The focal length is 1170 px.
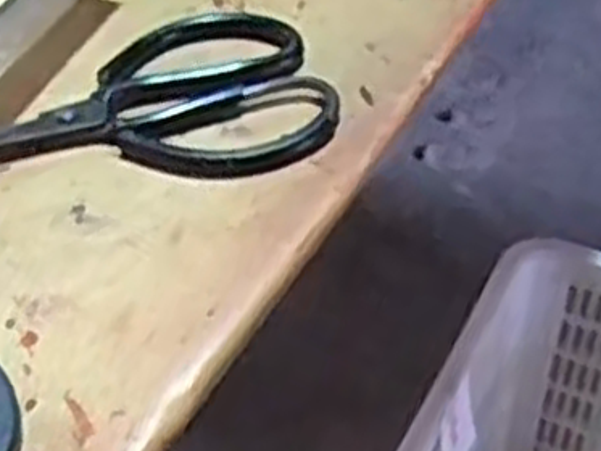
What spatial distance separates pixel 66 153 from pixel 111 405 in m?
0.139

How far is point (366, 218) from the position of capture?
154.6 centimetres

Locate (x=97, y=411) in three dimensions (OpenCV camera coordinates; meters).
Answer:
(-0.069, 0.063, 0.393)

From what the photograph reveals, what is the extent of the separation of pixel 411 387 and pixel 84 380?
1006mm

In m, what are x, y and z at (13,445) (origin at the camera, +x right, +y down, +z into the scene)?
(-0.095, 0.073, 0.383)

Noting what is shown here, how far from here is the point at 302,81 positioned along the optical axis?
0.515 meters

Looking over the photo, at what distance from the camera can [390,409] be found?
135.3 cm

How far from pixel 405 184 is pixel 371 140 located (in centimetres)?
111.3

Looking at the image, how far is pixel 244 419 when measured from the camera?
1281 millimetres

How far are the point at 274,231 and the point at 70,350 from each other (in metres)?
0.093

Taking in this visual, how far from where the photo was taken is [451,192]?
5.309 ft

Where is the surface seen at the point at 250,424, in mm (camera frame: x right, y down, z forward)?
(-55, 217, 1281)

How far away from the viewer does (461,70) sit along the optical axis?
1.748 m

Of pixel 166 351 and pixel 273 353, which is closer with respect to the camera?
pixel 166 351

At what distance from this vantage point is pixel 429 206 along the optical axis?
62.83 inches

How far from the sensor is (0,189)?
48.4 centimetres

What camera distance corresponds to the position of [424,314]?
146.1cm

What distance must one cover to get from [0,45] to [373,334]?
934 mm

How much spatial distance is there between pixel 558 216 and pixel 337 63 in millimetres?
1134
